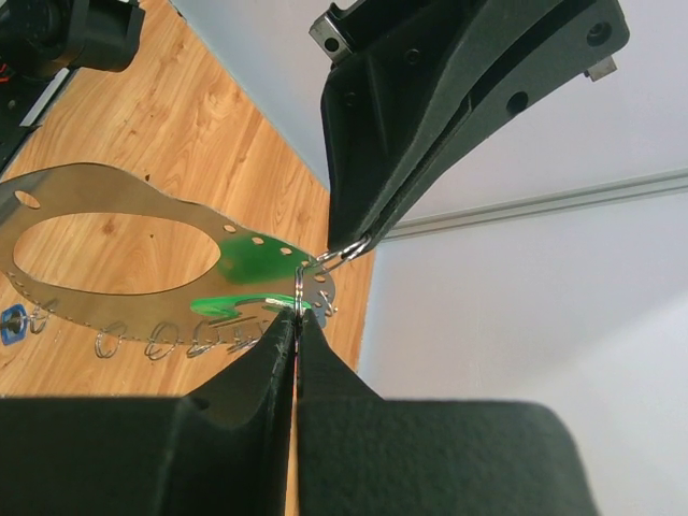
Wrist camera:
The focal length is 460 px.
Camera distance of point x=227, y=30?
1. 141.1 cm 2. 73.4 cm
2
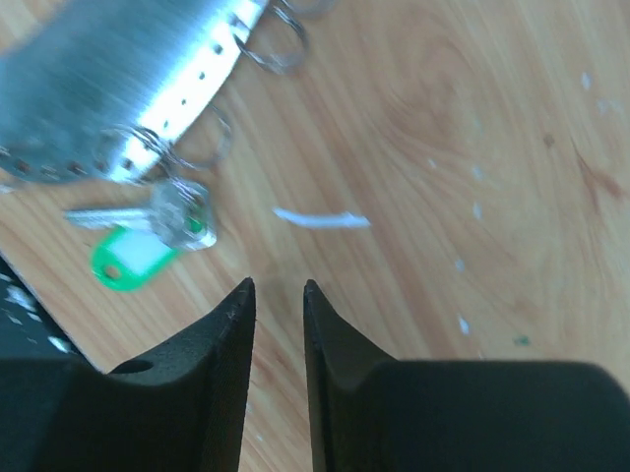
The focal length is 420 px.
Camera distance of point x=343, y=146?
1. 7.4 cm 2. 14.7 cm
2
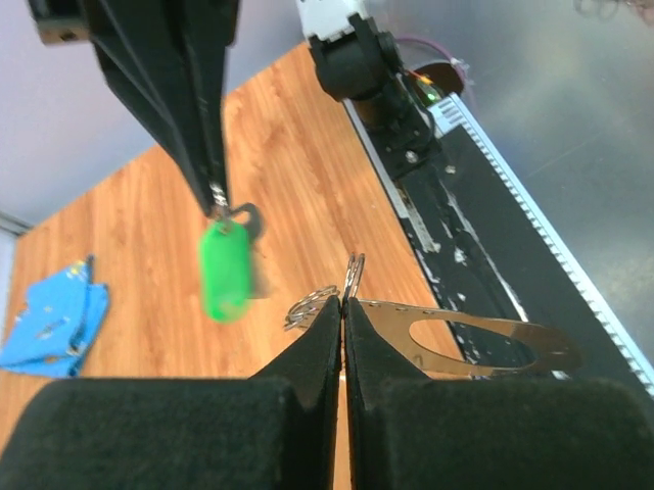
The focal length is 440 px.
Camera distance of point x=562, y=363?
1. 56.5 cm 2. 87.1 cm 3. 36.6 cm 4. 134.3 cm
3
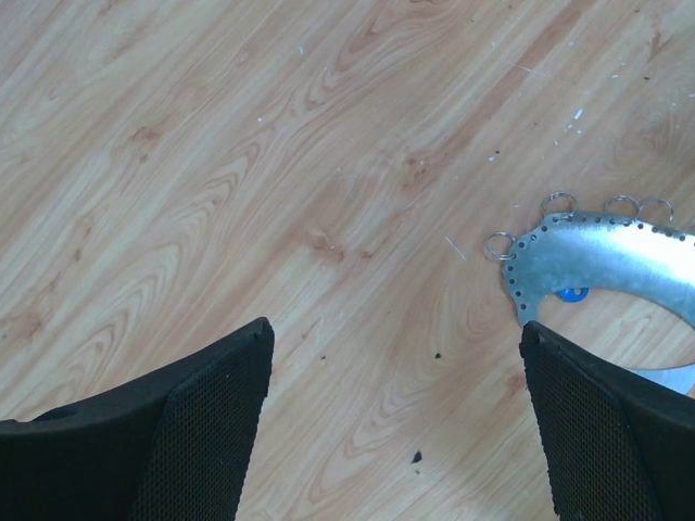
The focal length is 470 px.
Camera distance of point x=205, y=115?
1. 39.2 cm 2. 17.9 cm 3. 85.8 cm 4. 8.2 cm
1
